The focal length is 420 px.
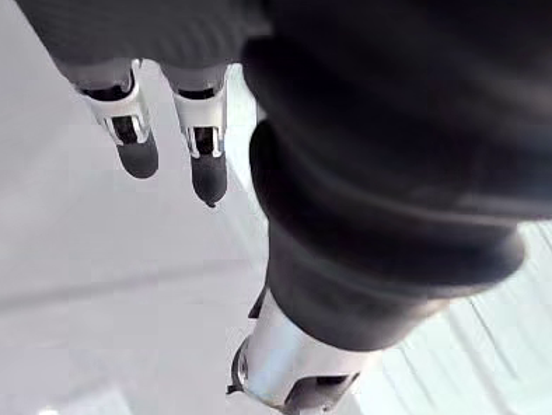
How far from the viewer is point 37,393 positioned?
1.837 feet

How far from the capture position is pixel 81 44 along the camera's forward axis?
8.4 centimetres

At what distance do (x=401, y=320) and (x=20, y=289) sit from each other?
2.126 ft

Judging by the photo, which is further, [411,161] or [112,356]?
[112,356]

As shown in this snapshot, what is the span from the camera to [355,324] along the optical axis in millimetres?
92

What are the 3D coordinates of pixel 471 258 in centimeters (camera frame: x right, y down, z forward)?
(3.2, 0.9, 6.9)

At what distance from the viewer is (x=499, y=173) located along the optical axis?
5.8 cm

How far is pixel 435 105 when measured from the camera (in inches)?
2.32

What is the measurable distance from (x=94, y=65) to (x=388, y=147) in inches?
2.83

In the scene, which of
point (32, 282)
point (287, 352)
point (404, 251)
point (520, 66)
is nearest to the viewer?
point (520, 66)

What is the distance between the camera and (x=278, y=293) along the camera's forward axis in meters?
0.096

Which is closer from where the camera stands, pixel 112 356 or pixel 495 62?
pixel 495 62

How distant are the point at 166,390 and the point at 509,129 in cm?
73.3

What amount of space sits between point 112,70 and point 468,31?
0.096 metres

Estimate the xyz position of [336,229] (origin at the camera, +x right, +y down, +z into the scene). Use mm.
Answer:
(11, 4, 74)

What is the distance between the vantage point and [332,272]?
77 mm

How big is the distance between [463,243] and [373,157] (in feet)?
0.074

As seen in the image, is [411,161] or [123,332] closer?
[411,161]

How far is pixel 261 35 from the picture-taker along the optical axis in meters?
0.065

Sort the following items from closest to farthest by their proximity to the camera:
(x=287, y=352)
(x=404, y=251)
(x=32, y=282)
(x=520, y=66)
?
(x=520, y=66) → (x=404, y=251) → (x=287, y=352) → (x=32, y=282)

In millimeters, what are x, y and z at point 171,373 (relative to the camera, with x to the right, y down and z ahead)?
(-179, 286, 697)

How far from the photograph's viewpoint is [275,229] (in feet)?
0.251

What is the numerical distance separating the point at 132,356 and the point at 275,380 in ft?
1.899
